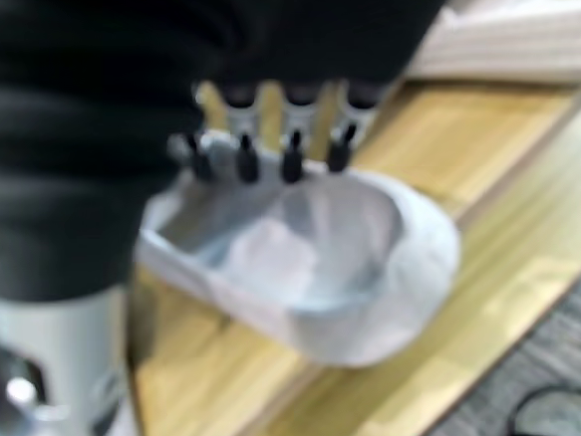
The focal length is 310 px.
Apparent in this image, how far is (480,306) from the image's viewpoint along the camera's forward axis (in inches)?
11.93

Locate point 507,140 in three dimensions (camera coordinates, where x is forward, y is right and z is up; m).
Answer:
(0.165, 0.110, 0.039)

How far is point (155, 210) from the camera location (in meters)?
0.193

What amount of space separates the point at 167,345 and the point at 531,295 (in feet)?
1.010

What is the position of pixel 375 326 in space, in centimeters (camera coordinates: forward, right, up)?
(11.6, 3.2, -4.0)

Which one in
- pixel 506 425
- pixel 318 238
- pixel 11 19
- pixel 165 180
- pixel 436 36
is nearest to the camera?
pixel 11 19

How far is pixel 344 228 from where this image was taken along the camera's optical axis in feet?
0.474

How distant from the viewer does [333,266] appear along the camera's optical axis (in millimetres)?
144

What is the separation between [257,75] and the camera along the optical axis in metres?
0.081

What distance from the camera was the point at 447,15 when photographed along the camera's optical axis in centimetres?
17.9

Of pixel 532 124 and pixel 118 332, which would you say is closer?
pixel 118 332

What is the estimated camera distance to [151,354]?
18.5cm

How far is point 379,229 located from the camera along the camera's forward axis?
0.437ft

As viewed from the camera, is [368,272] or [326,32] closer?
[326,32]

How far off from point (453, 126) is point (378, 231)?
9.8 centimetres

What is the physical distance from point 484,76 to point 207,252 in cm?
18.0

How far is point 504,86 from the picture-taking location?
0.592 feet

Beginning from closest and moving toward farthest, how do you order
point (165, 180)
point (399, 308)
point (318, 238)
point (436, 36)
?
point (165, 180), point (399, 308), point (318, 238), point (436, 36)

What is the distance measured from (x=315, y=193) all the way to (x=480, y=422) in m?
0.352

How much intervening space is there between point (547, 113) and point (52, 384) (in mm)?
224

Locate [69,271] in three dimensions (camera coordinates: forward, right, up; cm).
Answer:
(6.0, -4.3, -1.0)

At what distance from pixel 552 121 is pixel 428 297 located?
114mm

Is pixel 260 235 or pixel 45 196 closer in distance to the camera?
pixel 45 196
